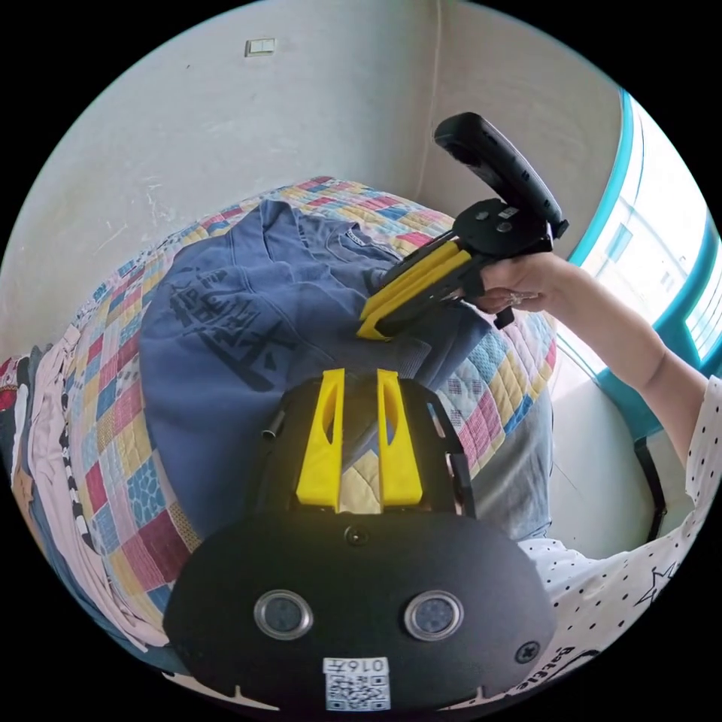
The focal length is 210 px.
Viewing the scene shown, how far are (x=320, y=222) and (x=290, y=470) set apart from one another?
50.9cm

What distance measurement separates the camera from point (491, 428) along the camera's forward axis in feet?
0.753

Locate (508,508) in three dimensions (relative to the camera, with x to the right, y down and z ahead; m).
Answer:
(0.247, 0.242, 0.257)

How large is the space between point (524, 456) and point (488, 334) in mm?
221

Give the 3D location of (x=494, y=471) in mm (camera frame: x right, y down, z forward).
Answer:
(218, 175, 286)

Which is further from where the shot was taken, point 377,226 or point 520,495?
point 377,226

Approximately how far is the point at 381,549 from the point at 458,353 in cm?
19.3

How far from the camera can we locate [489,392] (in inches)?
9.05

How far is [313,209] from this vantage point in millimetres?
481

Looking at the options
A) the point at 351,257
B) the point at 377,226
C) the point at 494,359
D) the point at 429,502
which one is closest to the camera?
the point at 429,502

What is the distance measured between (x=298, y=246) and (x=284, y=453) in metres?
0.389

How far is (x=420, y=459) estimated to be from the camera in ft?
0.233

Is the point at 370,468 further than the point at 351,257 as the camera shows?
No

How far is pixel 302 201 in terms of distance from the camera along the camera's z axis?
0.534 m

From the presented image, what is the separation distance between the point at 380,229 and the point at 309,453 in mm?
482

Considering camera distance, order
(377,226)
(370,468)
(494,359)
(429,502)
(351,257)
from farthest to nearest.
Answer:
(377,226), (351,257), (494,359), (370,468), (429,502)

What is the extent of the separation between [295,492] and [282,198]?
85.4 cm

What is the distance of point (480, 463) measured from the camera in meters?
0.229

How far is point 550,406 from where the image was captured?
308mm

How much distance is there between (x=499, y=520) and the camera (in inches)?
10.13

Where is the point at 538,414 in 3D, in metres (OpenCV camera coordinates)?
(0.307, 0.084, 0.287)

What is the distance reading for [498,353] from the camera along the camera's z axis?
9.68 inches

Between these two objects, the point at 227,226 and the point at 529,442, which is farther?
the point at 227,226
